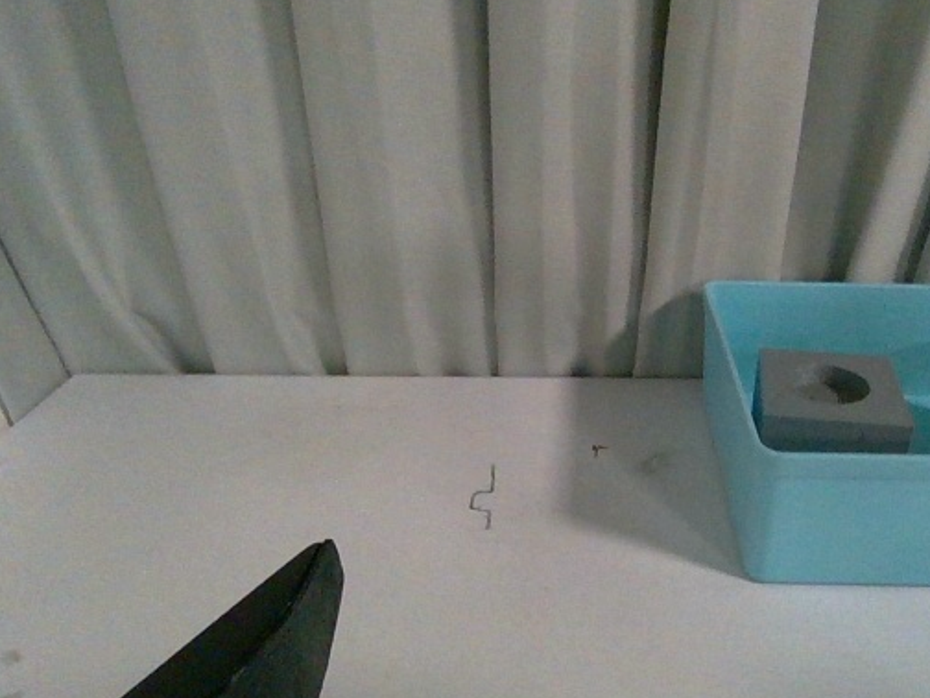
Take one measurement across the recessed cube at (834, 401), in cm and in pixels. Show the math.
Actual size ≈ 9.4 cm
Opposite edges: (757, 398), (907, 405)
Size in the image = √((907 − 757)² + (405 − 398)²) = 150 px
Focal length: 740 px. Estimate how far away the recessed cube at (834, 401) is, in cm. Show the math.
Distance = focal length × actual size ÷ size in the image = 740 × 9.4 ÷ 150 = 46.4 cm
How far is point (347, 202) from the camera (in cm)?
56.6
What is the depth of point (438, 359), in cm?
65.4
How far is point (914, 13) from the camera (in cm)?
50.3
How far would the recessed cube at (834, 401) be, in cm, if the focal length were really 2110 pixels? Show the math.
Distance = focal length × actual size ÷ size in the image = 2110 × 9.4 ÷ 150 = 132.2 cm
